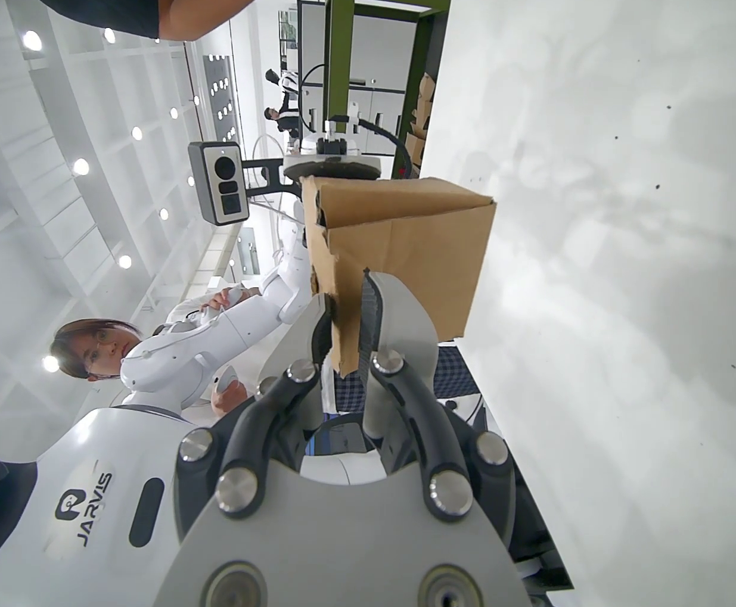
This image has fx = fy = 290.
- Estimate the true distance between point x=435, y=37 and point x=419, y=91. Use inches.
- 5.5 inches
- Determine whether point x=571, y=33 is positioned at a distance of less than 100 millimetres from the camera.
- nope
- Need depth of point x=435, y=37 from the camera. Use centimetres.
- 75.7 centimetres
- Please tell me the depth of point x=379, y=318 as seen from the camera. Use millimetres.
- 101 millimetres
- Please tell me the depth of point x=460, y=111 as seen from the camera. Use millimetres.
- 408 millimetres
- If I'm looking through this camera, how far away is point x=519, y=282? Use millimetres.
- 332 millimetres
